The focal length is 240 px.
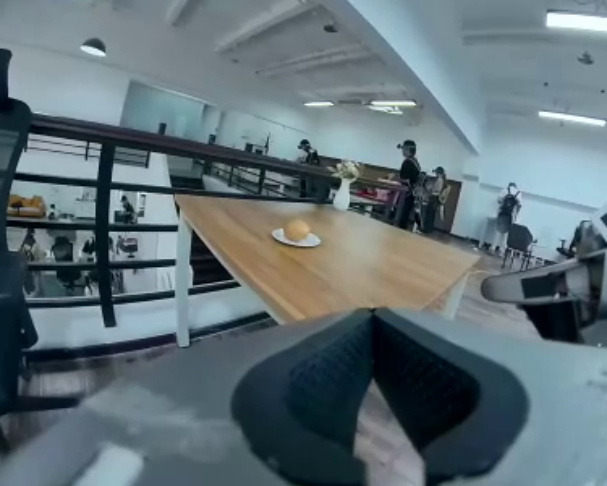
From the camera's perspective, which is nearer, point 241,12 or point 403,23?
point 403,23

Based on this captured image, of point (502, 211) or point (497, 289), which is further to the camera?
point (502, 211)

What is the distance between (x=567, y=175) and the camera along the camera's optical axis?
2.966 meters

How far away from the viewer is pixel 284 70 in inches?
206.58

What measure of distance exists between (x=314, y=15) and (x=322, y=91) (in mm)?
2622

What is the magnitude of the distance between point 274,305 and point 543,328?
40.4 cm

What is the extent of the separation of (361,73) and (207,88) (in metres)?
3.804

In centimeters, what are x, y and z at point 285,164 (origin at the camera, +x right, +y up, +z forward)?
(-11.5, 45.4, 140.6)

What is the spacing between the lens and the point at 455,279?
68.0 cm

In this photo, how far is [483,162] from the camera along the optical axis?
4195 millimetres

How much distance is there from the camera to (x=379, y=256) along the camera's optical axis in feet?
2.580

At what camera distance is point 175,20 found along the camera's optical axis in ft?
12.846

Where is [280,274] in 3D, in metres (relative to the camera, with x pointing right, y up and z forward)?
(-0.049, -0.069, 0.555)

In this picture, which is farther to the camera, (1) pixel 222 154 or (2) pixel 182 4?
(2) pixel 182 4

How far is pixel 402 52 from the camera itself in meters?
1.579

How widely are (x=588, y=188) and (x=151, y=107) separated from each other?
382.88 inches

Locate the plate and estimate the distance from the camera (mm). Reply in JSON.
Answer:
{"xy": [309, 242], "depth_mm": 781}

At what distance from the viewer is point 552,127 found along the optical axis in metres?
2.959
